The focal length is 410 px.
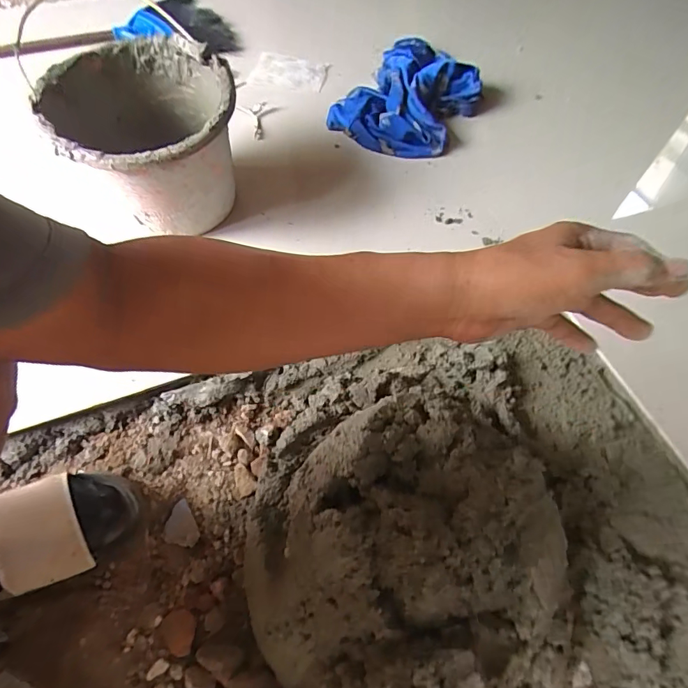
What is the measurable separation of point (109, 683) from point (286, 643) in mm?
192

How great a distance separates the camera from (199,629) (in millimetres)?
443

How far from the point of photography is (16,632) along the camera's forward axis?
0.442 m

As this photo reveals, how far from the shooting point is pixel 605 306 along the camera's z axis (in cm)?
27.8

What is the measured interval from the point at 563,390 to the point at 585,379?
3.5cm

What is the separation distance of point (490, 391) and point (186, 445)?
40.7 centimetres

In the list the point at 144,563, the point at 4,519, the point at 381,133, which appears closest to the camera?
the point at 4,519

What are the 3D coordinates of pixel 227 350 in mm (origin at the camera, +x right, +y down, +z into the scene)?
(-71, 4, 254)

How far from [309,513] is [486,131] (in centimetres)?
86.7

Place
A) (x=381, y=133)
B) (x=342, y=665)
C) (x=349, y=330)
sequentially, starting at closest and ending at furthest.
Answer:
(x=349, y=330)
(x=342, y=665)
(x=381, y=133)

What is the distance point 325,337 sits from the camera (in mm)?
254

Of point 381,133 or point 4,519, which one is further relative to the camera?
point 381,133

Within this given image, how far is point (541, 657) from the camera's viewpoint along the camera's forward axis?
38.8 cm

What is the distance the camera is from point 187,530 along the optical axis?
499 mm

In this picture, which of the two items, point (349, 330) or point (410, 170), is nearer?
point (349, 330)

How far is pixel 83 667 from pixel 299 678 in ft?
0.764

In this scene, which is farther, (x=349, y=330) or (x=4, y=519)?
(x=4, y=519)

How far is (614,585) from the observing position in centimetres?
44.3

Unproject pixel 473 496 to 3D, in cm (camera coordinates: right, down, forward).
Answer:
(12.1, 14.4, 38.9)

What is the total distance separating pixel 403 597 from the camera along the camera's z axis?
1.166ft

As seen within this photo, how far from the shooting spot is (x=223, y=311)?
0.769ft

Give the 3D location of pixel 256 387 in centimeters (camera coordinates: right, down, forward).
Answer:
(-12.2, 6.1, 57.7)

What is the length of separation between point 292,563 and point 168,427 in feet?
0.820
